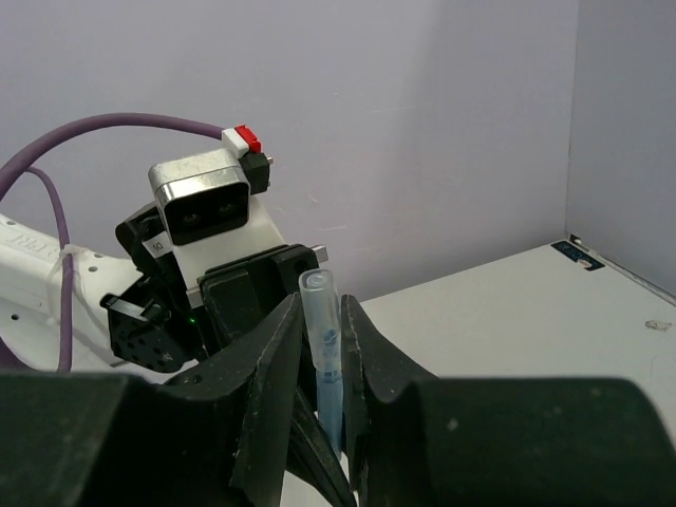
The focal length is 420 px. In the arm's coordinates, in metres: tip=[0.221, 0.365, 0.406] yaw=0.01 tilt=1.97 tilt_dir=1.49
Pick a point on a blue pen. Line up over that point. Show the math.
Blue pen: at (324, 349)
Where the gripper would land: below the image
Error right in the image ≈ -0.001 m
Error up in the image ≈ -0.005 m (measured parallel to the ground, though from here the point appears above the landing spot)
Image right, in the arm's axes = (cos(yaw), sin(yaw)) = (cos(0.01), sin(0.01)) = (1.000, 0.010)
Image up, in the arm's axes = (-sin(yaw), cos(yaw)) = (-0.010, 1.000)
Move = error right · image right + error up · image up = -0.001 · (1.000, 0.010) + (-0.005) · (-0.010, 1.000) = (-0.001, -0.005) m
New position = tip + move = (0.221, 0.365) + (-0.001, -0.005) = (0.220, 0.360) m
Length of the move = √((-0.001)² + (-0.005)²) = 0.005 m
Lined up already (within 0.02 m)? 0.005 < 0.02, so yes
